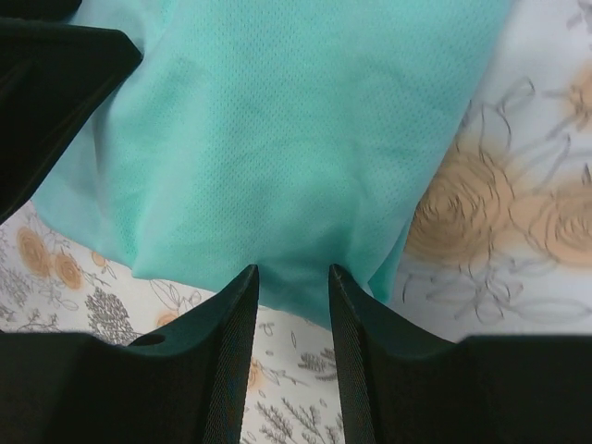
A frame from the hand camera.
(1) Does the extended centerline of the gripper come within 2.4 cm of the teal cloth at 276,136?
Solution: No.
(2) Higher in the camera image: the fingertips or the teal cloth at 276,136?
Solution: The teal cloth at 276,136.
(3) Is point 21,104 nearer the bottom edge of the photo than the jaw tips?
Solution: No.
